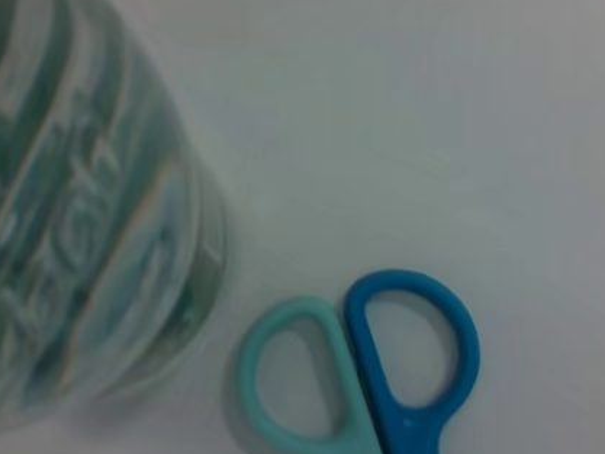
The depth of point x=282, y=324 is 198 millimeters.
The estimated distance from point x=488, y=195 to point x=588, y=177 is 23 millimeters.
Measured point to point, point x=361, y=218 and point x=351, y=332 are 27 millimeters apart.
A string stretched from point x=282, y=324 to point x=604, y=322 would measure 71 millimeters.
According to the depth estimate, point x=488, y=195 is 206 millimeters from the camera.
